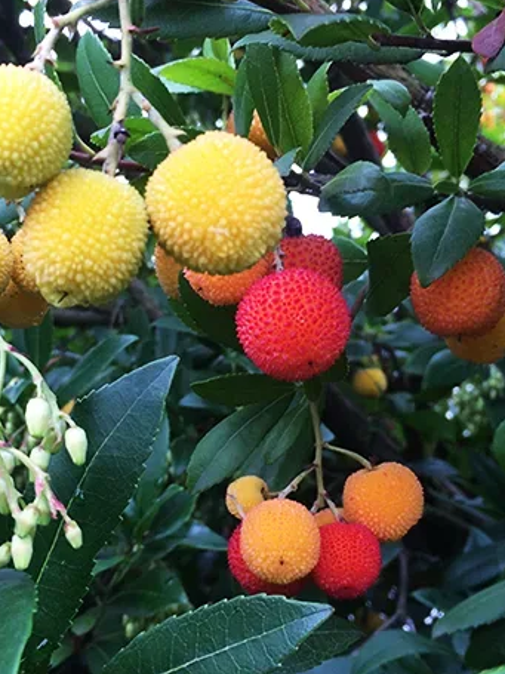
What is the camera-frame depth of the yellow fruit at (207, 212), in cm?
14.7
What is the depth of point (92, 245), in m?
0.14
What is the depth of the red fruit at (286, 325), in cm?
17.9
